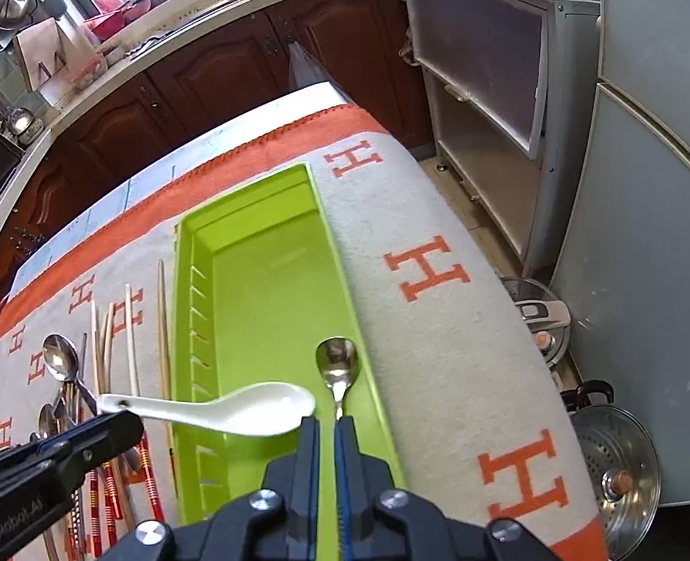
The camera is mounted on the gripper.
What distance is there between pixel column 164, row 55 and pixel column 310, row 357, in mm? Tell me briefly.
About 978 mm, straight-line.

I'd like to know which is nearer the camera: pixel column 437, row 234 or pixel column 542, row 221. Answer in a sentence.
Pixel column 437, row 234 sits closer.

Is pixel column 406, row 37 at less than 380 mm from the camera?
No

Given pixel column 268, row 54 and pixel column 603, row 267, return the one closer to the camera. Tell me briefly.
Should be pixel column 603, row 267.

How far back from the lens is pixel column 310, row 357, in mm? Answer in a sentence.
Its depth is about 232 mm.

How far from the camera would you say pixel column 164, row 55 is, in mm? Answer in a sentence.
It's roughly 772 mm from the lens.

